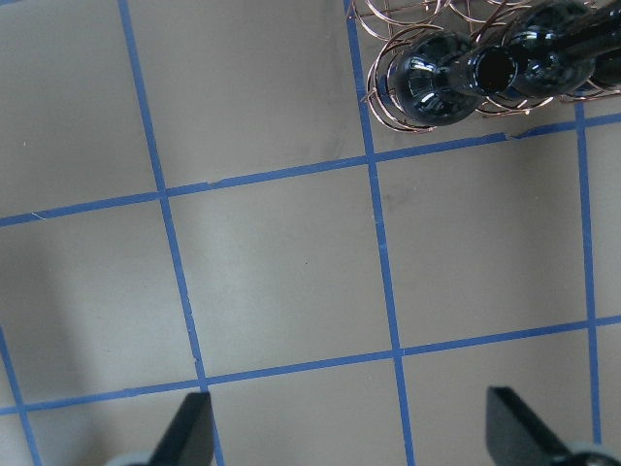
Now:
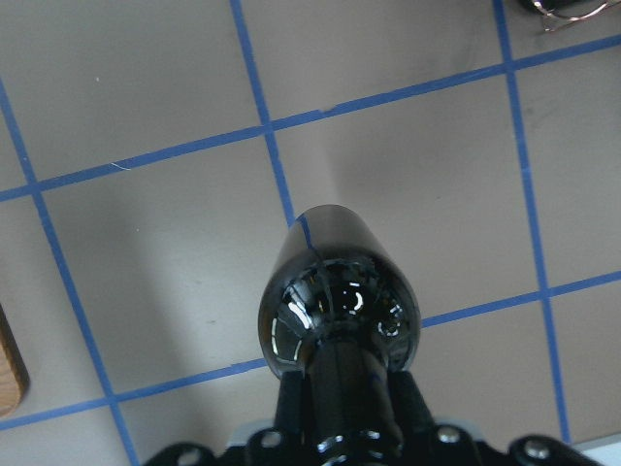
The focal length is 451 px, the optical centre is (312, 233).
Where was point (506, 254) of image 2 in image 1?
[365, 316]
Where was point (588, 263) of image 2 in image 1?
[437, 330]
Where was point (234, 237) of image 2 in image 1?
[130, 282]
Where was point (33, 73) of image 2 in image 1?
out of view
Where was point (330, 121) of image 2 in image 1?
[216, 192]
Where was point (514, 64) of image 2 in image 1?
[375, 157]
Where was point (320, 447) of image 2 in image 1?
moved
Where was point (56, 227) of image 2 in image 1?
out of view
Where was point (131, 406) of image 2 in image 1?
[37, 415]
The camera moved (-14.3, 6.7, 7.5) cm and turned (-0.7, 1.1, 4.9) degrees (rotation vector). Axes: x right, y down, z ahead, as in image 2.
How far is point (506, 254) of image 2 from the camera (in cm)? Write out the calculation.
In image 1: (365, 316)
Lens distortion: small
Without the rotation = (365, 316) rotated by (0.7, -1.1, -4.9) degrees = (363, 306)
Parallax in x = 363 − 506 = -143 px
Pixels from centre = 363 − 312 = 51 px
Depth = (focal length × move right − pixels from centre × move ahead) / parallax = (451 × (-14.3) − 51 × 7.5) / (-143) = (-6449.3 − 382.5) / (-143) = -6831.8 / (-143) = 47.8 cm
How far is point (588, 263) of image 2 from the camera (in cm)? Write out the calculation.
In image 1: (437, 330)
Lens distortion: small
Without the rotation = (437, 330) rotated by (0.7, -1.1, -4.9) degrees = (435, 313)
Parallax in x = 435 − 588 = -153 px
Pixels from centre = 435 − 312 = 123 px
Depth = (focal length × move right − pixels from centre × move ahead) / parallax = (451 × (-14.3) − 123 × 7.5) / (-153) = (-6449.3 − 922.5) / (-153) = -7371.8 / (-153) = 48.2 cm
